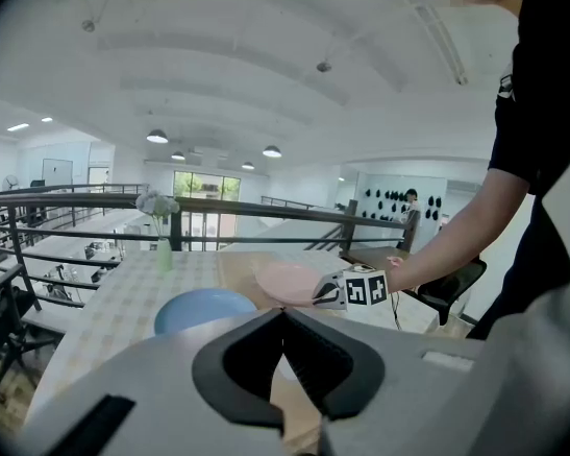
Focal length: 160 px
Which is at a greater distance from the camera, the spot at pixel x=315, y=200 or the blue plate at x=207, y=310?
The spot at pixel x=315, y=200.

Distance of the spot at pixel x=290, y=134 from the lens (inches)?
Around 172.5 in.

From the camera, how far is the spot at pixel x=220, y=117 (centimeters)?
Around 359.8 cm.

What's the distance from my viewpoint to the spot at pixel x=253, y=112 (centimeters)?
Around 347.5 cm.

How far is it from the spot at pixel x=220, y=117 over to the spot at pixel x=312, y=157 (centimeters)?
Around 275.6 cm.

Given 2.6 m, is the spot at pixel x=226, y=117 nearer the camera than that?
No.

